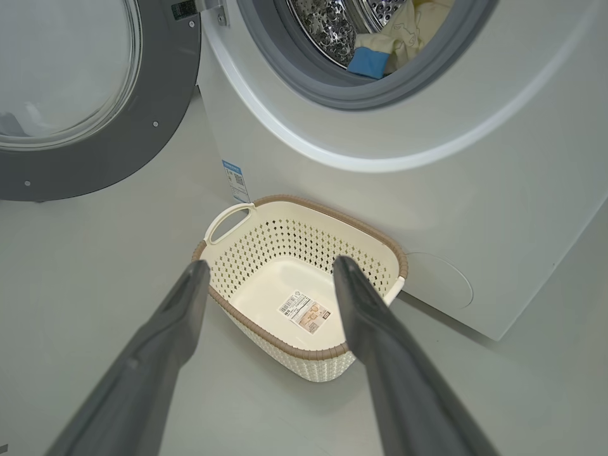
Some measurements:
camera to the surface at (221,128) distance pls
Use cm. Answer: Roughly 57.9 cm from the viewpoint.
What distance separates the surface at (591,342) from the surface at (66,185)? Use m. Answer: Estimated: 0.785 m.
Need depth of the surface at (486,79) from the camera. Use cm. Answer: About 28.1 cm.
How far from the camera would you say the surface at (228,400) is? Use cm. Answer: Its depth is about 43.1 cm.
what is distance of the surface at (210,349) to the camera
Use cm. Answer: Around 48.8 cm.
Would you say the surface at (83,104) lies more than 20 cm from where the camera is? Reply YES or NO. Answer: YES.
